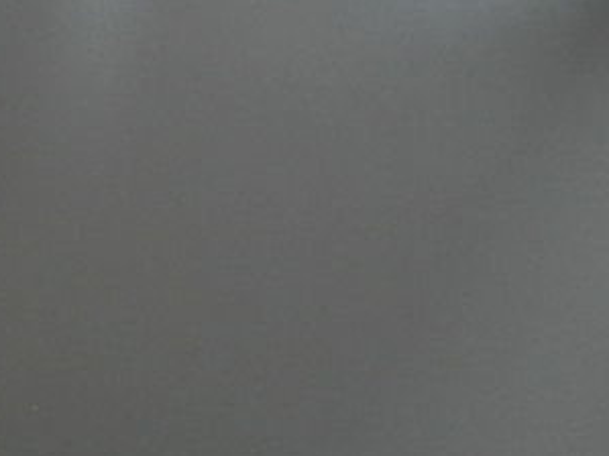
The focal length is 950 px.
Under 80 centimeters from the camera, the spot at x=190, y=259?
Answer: yes
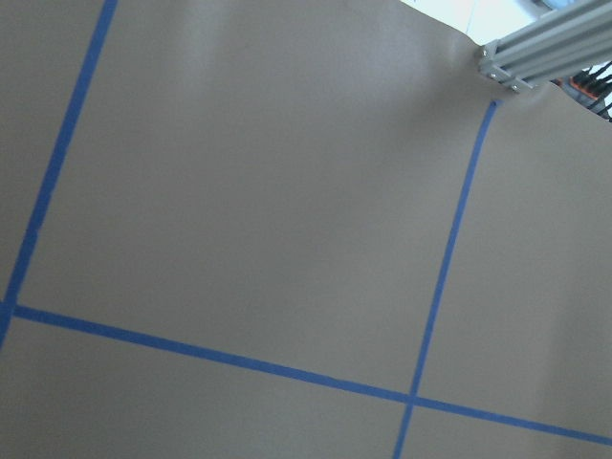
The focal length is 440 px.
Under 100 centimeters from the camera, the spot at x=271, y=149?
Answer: yes
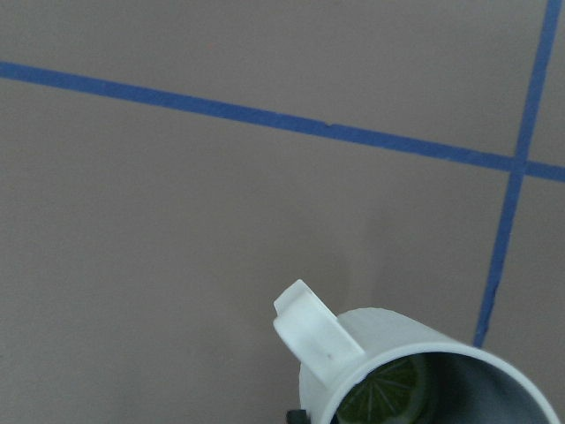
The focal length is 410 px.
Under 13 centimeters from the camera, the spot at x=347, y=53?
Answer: no
